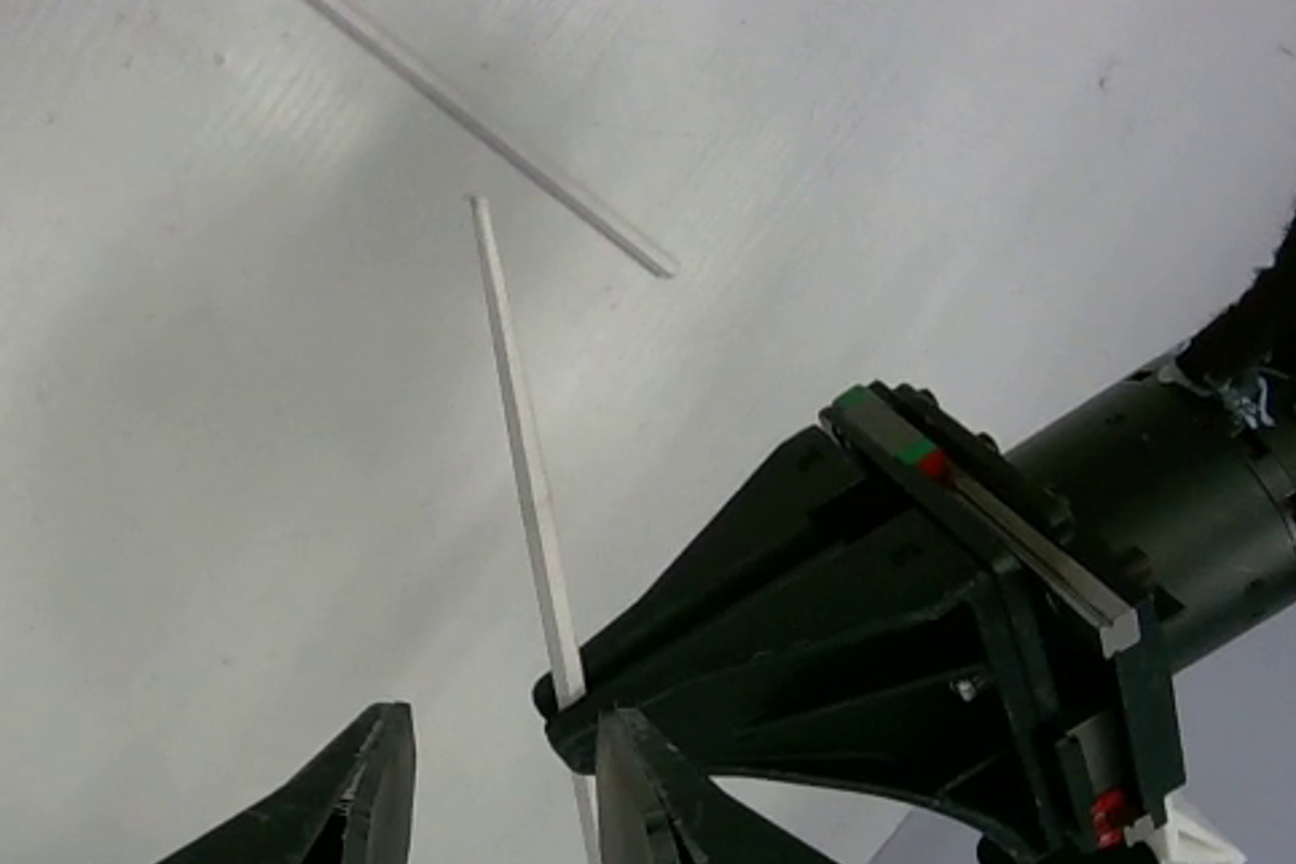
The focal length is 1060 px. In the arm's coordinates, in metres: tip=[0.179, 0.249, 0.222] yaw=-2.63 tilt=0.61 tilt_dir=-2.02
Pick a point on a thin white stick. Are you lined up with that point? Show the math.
Thin white stick: at (363, 33)
Where the gripper would land, going straight down: (145, 335)
Error right in the picture ~ 0.075 m
Error up in the picture ~ 0.078 m
Picture right, in the arm's axes = (cos(yaw), sin(yaw)) = (cos(-2.63), sin(-2.63)) = (-0.872, -0.490)
Picture up, in the arm's axes = (-sin(yaw), cos(yaw)) = (0.490, -0.872)
Move = error right * picture right + error up * picture up = 0.075 * (-0.872, -0.490) + 0.078 * (0.490, -0.872) = (-0.027, -0.105) m
Goal = tip + move = (0.179, 0.249) + (-0.027, -0.105) = (0.152, 0.144) m
Length of the move = sqrt((-0.027)**2 + (-0.105)**2) = 0.108 m
Lined up (within 0.02 m)? 0.108 >= 0.02, so no
